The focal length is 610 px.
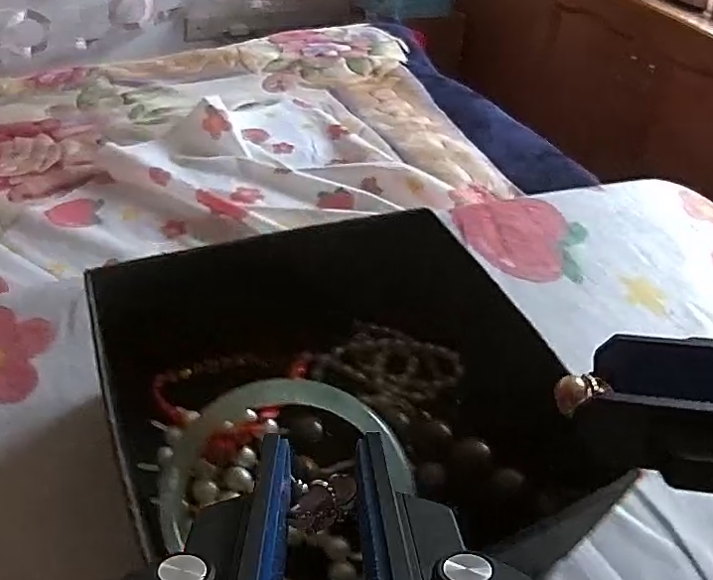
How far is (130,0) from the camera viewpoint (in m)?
1.640

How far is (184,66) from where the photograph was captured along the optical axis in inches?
43.32

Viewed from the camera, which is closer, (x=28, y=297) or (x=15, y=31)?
(x=28, y=297)

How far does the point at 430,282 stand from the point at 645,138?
1.337 meters

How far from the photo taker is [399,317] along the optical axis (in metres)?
0.241

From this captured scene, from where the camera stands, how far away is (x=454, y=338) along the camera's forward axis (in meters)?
0.221

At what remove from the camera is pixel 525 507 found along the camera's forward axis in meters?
0.157

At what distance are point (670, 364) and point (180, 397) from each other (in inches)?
6.11

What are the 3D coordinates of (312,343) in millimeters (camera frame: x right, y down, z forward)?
(-17, 20, 231)

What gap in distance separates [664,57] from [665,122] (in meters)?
0.155

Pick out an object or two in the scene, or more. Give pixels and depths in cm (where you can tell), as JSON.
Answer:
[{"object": "wooden cabinet", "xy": [673, 72], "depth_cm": 120.2}, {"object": "pale green jade bangle", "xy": [296, 395]}, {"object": "black open box", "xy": [226, 276], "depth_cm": 20.0}, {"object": "crumpled floral quilt", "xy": [48, 162], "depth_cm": 80.9}]

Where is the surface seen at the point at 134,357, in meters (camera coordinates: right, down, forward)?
(-0.074, 0.022, 0.195)

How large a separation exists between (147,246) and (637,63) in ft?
3.939

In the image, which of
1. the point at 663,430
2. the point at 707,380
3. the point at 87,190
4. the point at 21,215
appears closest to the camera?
the point at 663,430

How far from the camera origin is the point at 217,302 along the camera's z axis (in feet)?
0.666

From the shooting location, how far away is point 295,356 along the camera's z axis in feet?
0.747

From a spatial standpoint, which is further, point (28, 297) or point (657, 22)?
point (657, 22)

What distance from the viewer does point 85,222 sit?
70.0 cm
